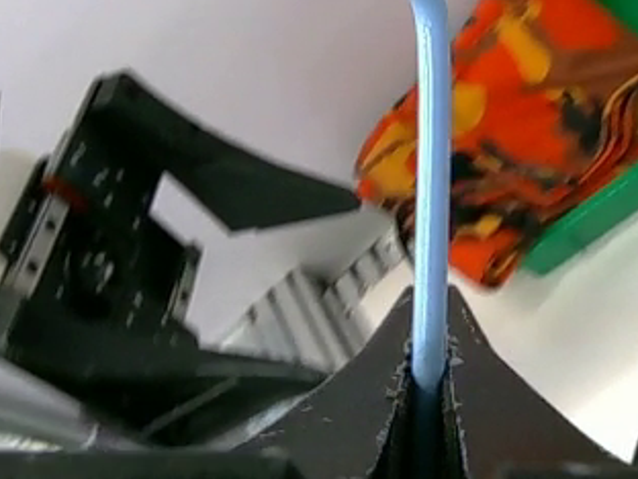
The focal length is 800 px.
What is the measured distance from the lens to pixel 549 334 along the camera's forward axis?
2.161ft

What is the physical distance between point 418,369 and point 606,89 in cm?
61.9

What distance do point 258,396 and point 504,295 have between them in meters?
0.421

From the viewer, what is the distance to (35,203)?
1.106ft

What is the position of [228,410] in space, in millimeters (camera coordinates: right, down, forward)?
(-35, 68, 335)

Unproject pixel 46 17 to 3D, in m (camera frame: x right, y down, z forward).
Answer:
(-0.208, -0.172, 0.646)

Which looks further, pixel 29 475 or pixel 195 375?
pixel 195 375

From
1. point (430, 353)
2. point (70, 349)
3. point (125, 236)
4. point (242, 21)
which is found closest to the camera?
point (430, 353)

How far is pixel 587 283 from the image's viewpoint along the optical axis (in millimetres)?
653

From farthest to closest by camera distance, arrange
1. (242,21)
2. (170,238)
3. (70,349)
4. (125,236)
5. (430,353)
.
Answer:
(242,21)
(170,238)
(125,236)
(70,349)
(430,353)

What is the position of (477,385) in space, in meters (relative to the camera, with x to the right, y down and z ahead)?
(0.019, 0.018, 0.097)

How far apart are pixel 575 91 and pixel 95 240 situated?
1.539 ft

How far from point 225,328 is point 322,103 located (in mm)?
291

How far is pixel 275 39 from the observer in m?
0.716

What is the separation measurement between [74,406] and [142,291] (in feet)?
0.189

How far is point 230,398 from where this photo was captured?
0.329m

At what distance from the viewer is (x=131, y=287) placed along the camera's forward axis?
14.05 inches

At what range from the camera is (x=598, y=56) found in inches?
26.62

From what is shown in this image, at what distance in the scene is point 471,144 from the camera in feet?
2.281

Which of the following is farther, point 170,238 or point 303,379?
point 170,238

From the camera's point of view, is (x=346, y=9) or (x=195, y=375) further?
(x=346, y=9)

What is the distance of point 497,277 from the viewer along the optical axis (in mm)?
625

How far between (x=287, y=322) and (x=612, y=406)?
1.228ft
